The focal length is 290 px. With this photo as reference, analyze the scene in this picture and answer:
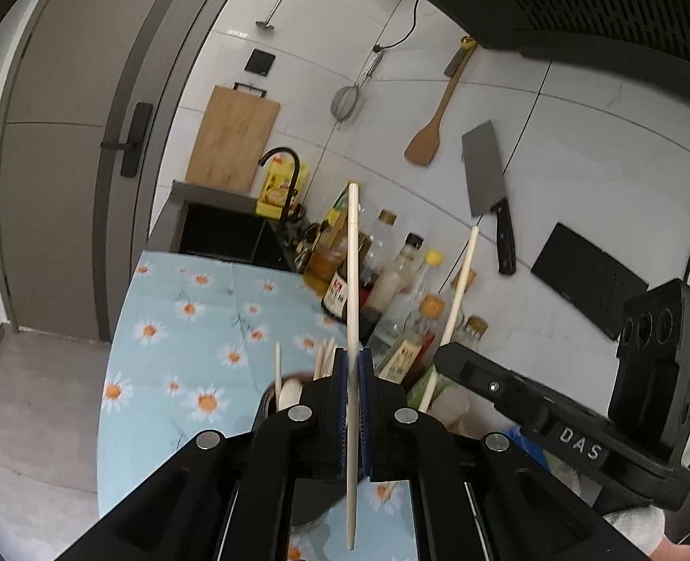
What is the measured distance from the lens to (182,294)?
501 mm

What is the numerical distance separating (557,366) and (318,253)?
56.2cm

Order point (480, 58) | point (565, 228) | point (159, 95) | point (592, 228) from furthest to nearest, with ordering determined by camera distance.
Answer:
1. point (159, 95)
2. point (480, 58)
3. point (565, 228)
4. point (592, 228)

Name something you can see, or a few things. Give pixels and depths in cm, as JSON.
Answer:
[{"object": "cleaver", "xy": [489, 190], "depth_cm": 44.4}, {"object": "white spoon", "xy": [289, 392], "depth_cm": 22.0}, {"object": "blue daisy cloth", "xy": [177, 328], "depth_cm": 42.4}, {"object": "pale wooden chopstick", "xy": [353, 262], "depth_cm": 13.5}]

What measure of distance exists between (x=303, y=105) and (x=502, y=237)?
887 millimetres

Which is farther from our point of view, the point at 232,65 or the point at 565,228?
the point at 232,65

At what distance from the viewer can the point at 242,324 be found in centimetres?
50.8

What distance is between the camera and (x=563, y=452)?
70 mm

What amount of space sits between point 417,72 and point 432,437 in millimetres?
872

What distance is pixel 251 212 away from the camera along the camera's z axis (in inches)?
40.50

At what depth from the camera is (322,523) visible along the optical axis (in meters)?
0.250

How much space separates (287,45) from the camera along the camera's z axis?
0.783 meters

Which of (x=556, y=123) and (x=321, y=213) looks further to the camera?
(x=321, y=213)

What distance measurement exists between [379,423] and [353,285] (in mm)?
69

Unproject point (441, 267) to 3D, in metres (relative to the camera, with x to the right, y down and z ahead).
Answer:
(0.182, -0.024, 0.535)

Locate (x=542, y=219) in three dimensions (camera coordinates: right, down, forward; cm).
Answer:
(29.9, -9.4, 36.7)

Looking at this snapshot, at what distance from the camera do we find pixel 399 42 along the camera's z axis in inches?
27.99

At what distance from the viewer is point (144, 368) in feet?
1.080
